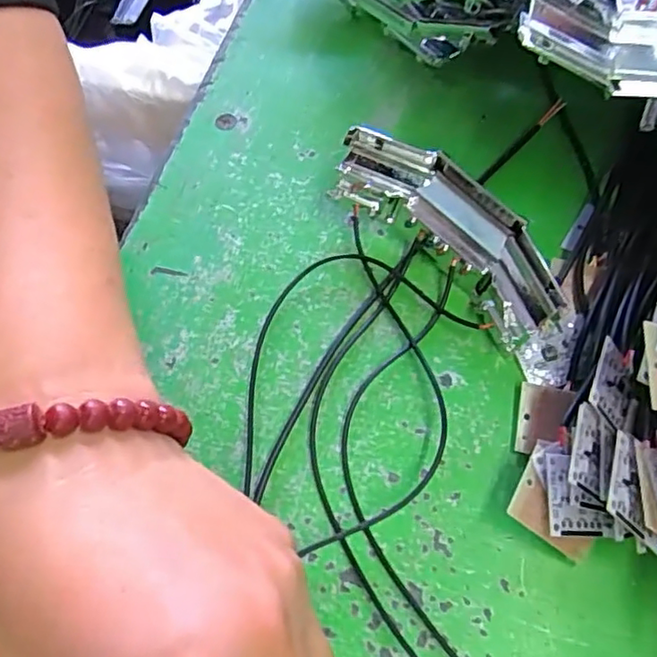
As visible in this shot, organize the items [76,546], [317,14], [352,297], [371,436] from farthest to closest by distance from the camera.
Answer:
1. [317,14]
2. [352,297]
3. [371,436]
4. [76,546]

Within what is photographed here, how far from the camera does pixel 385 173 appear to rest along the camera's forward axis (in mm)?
235

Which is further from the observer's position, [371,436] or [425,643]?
[371,436]

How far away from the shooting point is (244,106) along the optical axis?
0.926 feet

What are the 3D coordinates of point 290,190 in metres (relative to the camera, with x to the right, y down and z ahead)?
(-0.016, -0.060, 0.263)

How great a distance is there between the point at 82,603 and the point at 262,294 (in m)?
0.14

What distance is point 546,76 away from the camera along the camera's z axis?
0.28 m

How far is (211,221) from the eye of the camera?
25.8 centimetres

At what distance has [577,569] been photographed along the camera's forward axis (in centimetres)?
19.9

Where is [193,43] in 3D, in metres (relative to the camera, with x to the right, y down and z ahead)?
(-0.072, -0.152, 0.326)

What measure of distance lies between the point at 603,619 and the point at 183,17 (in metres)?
0.34

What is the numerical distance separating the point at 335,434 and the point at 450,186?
10.2 centimetres

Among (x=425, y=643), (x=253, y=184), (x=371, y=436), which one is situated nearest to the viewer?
(x=425, y=643)

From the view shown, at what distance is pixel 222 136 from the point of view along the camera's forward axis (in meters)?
0.28

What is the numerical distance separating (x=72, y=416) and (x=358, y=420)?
101 mm

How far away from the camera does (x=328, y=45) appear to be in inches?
11.60

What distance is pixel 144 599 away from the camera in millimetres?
135

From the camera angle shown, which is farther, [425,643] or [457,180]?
[457,180]

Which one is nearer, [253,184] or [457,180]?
[457,180]

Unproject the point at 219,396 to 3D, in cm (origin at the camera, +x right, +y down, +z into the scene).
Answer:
(-4.0, 2.5, 22.7)

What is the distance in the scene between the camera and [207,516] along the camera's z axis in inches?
6.24

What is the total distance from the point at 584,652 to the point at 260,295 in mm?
165

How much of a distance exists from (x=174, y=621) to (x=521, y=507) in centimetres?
11.3
